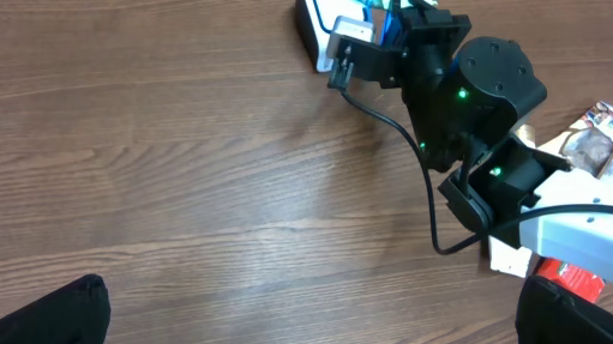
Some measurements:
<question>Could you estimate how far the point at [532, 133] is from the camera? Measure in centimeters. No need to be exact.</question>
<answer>Estimated at 56 centimeters.</answer>
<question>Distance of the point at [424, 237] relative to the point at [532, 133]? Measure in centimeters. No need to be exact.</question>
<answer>Roughly 22 centimeters.</answer>
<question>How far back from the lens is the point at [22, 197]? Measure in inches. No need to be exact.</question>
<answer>The camera is 18 inches from the point at [22, 197].</answer>
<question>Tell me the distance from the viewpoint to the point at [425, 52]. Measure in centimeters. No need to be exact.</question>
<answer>The point at [425, 52] sits about 38 centimeters away.</answer>
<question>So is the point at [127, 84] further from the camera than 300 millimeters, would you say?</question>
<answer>Yes</answer>
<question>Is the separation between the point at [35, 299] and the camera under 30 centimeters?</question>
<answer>No</answer>
